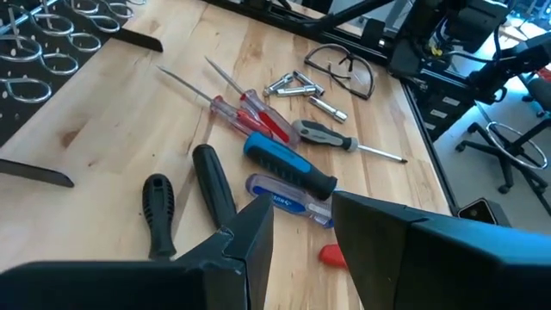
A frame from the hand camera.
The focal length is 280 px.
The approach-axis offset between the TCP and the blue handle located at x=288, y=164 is 21.2 centimetres.
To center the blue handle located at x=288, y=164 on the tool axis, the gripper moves 0.2 centimetres to the right and 6.5 centimetres down.
